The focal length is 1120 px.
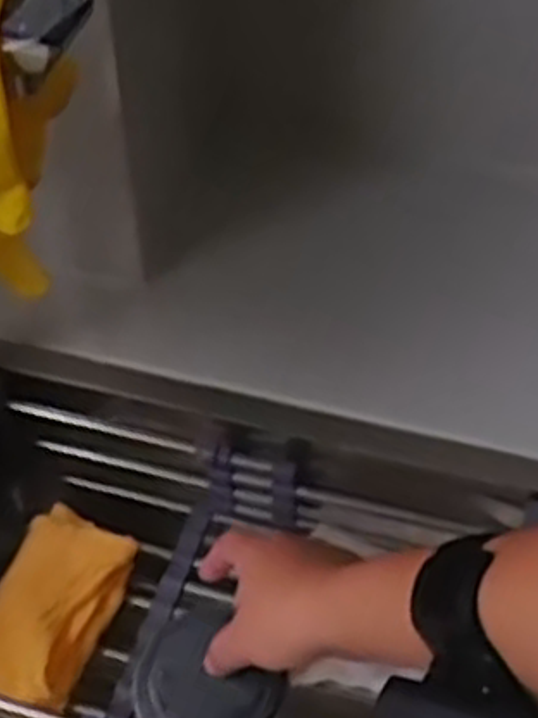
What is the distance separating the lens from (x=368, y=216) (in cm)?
94.2

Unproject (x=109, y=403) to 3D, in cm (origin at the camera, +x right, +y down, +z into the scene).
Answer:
(-9.5, 2.6, 66.5)

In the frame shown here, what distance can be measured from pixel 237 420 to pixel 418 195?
0.331 metres

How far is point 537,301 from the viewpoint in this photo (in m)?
0.913

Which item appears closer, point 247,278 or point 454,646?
point 454,646

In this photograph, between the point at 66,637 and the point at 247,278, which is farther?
the point at 247,278

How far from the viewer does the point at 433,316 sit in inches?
38.28

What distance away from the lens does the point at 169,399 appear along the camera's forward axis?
0.661 metres

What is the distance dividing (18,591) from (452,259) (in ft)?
1.536

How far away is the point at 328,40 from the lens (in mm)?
1068

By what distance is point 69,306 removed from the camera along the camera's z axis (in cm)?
92.7

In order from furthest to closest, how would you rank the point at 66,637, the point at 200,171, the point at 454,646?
the point at 200,171, the point at 66,637, the point at 454,646

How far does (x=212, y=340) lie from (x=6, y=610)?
46.8 cm

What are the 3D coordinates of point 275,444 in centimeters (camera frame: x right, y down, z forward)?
(0.3, 4.9, 64.5)

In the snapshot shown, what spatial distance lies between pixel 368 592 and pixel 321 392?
1.879 feet

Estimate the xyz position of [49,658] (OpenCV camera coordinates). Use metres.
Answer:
(-0.117, 0.159, 0.594)

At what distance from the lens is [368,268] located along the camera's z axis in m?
0.973

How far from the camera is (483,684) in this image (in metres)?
0.429

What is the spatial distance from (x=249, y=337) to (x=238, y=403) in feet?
1.321

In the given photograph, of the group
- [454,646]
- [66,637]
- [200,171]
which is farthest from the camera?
[200,171]

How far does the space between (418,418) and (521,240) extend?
0.719 ft

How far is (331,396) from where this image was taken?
3.465 feet
